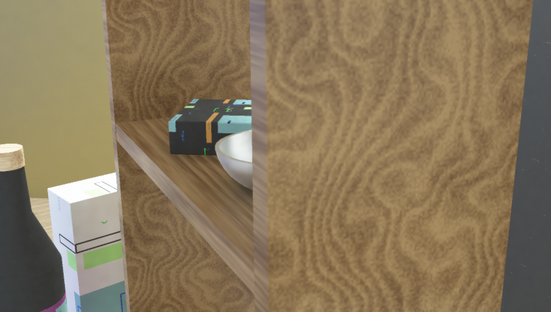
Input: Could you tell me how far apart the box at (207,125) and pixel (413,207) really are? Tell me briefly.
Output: ~22.2 centimeters
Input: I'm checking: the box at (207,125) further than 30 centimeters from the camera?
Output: yep
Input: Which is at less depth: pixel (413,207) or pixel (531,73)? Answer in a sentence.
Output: That's pixel (413,207).
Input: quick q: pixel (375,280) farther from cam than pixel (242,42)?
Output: nope
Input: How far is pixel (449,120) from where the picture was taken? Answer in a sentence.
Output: It's roughly 35.9 centimeters from the lens.
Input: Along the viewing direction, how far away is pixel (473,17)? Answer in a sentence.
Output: That's 34.7 centimeters.
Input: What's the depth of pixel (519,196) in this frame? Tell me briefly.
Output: Approximately 116.8 centimeters.
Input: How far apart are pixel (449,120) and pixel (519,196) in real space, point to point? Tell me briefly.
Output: Approximately 88.1 centimeters.
